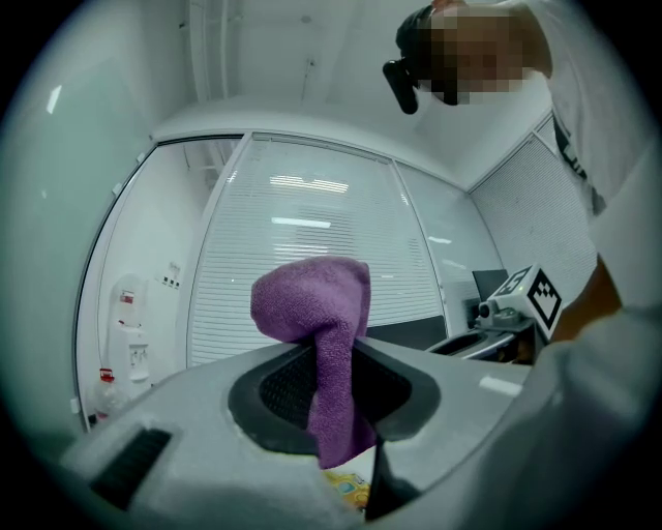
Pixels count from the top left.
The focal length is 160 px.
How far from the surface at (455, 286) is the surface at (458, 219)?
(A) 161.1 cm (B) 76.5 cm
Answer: B
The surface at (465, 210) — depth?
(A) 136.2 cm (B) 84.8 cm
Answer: A
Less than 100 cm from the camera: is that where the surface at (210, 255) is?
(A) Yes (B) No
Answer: A
